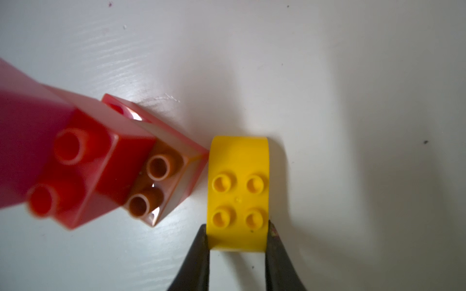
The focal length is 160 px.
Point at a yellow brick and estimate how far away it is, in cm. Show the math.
Pixel: (238, 156)
Endpoints: (208, 192), (268, 195)
Size in pixels = sqrt((268 - 208)**2 + (195 - 192)**2) = 60 px
Actual size ~ 3.1 cm
Distance = focal length * actual size / size in pixels = 160 * 3.1 / 60 = 8.3 cm
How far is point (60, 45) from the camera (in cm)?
10.2
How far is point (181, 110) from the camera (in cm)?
9.9
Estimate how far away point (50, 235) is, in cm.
10.5
